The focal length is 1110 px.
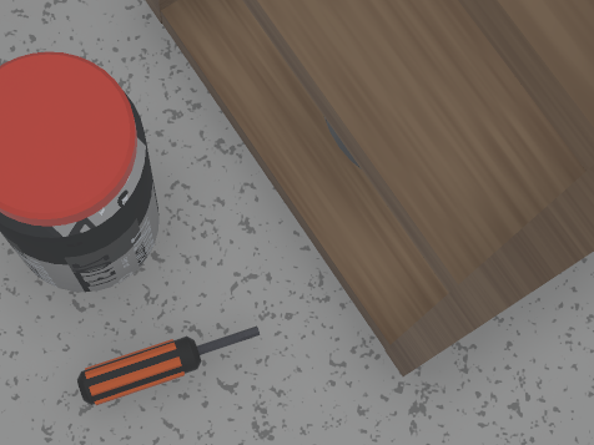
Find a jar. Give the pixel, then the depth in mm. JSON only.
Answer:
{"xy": [61, 168], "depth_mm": 430}

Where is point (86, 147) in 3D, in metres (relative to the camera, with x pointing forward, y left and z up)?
(0.433, 0.083, 0.030)

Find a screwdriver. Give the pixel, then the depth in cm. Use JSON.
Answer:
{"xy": [149, 367], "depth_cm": 53.9}

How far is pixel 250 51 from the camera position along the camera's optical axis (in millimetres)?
585

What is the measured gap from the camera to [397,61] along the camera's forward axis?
1.381 feet

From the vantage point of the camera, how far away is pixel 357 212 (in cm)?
56.8

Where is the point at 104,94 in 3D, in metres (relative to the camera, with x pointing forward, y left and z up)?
(0.439, 0.077, 0.051)

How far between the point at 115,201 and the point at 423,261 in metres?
0.183

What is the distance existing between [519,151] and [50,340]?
26.5cm

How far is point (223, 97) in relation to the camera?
578mm

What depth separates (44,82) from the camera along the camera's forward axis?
0.438m

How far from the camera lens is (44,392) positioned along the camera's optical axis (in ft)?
1.804

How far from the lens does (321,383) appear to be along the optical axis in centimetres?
56.1

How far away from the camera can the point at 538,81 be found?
0.262 metres

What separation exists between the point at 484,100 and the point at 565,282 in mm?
194

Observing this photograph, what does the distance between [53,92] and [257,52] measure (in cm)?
17.1
